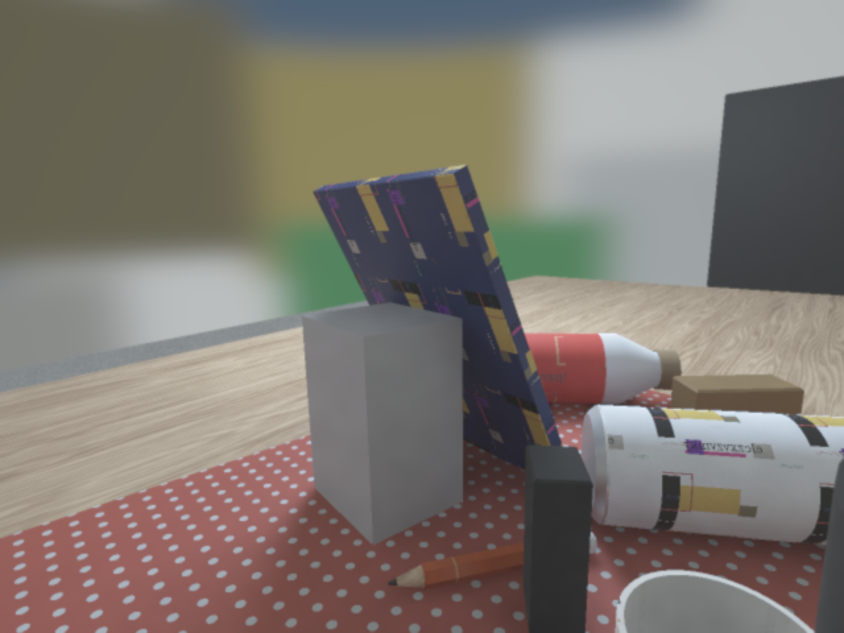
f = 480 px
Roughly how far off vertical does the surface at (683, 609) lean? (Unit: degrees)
1
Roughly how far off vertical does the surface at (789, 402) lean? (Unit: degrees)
0
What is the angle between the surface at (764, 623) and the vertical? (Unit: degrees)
0
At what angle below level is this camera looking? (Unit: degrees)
12
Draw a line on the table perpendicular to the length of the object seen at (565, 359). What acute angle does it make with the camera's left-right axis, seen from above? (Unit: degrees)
82
